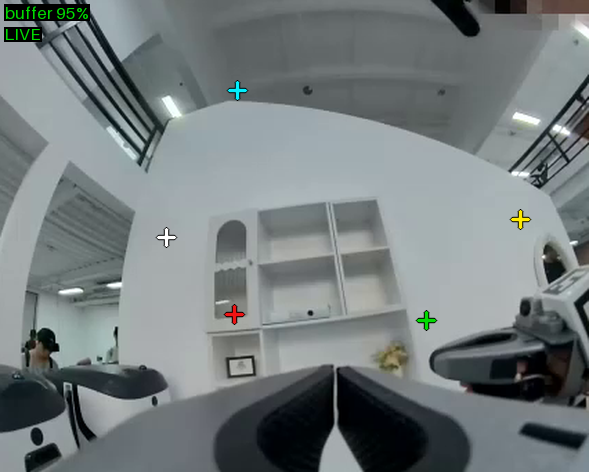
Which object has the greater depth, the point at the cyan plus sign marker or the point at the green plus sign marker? The point at the cyan plus sign marker
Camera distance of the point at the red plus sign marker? 977 millimeters
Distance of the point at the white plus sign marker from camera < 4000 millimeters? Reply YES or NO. YES
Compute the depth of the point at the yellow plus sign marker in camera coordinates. 1126 millimeters
